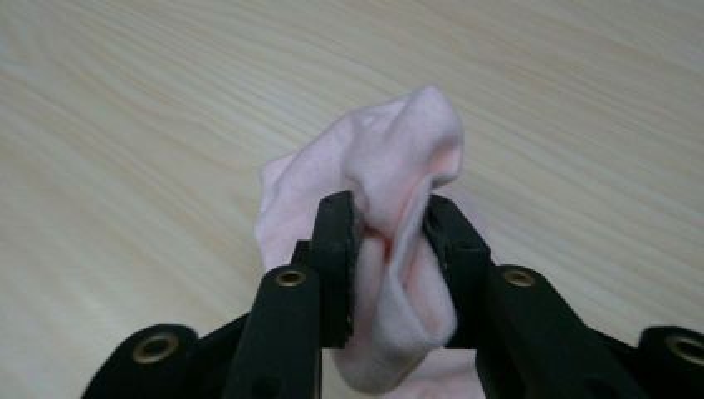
Operator: Estimate, in the real 3D scene, the distance from the spot at pixel 492,285 to the spot at pixel 112,37. Answer in mm. A rough figure will do. Format: JSON
Robot: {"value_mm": 316}
Operator: How far does the camera sit from the pink cloth at 391,192 (mm)? A rough figure will do. Format: JSON
Robot: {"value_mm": 94}
